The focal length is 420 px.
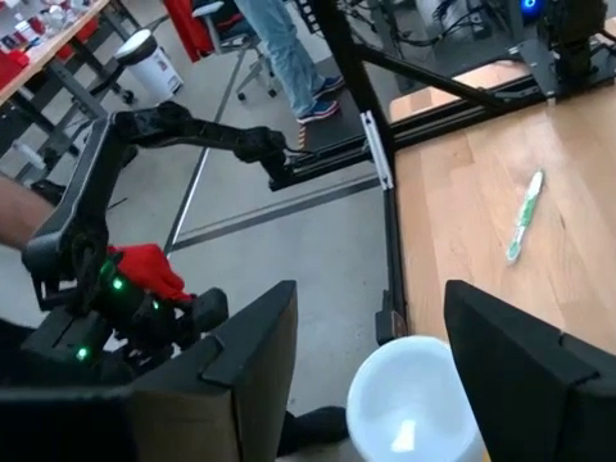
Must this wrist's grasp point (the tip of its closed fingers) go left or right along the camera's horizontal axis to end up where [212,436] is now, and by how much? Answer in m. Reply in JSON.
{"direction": "left", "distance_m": 0.030}

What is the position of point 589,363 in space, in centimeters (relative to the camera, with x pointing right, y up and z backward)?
(4.3, -2.0, -6.1)

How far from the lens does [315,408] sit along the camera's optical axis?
1528 mm

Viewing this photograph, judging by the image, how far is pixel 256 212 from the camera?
2.53 meters

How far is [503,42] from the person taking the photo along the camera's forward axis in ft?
7.05

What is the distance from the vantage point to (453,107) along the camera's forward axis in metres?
0.81

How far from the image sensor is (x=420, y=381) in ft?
1.01

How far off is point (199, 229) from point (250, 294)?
2.655 ft

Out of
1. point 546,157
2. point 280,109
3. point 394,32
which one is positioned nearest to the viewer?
point 546,157

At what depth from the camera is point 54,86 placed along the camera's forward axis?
3.87m

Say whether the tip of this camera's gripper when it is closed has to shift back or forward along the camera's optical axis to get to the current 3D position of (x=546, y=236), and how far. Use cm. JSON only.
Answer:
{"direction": "forward", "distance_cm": 45.2}

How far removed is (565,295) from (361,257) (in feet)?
4.61

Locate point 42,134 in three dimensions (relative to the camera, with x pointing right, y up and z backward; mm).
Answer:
(-2450, 900, -4017)

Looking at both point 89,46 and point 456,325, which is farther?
point 89,46

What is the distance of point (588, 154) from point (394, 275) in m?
0.35

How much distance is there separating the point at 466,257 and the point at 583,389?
1.915ft

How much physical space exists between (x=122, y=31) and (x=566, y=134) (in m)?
4.97

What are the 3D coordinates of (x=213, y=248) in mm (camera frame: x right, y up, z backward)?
(-549, -102, -2500)

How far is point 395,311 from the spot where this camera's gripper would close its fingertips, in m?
0.49

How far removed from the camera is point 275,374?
0.269 feet

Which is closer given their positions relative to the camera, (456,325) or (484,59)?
(456,325)

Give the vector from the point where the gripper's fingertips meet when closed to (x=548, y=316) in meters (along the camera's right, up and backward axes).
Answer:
(0.279, -0.088, -0.384)

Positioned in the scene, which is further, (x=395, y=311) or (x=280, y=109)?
(x=280, y=109)

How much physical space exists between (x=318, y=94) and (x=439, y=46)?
2.834 feet

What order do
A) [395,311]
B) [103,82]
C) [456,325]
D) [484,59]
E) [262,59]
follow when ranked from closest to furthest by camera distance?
1. [456,325]
2. [395,311]
3. [484,59]
4. [262,59]
5. [103,82]

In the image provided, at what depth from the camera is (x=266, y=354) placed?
0.241 feet

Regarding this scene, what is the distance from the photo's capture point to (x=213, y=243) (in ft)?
8.30
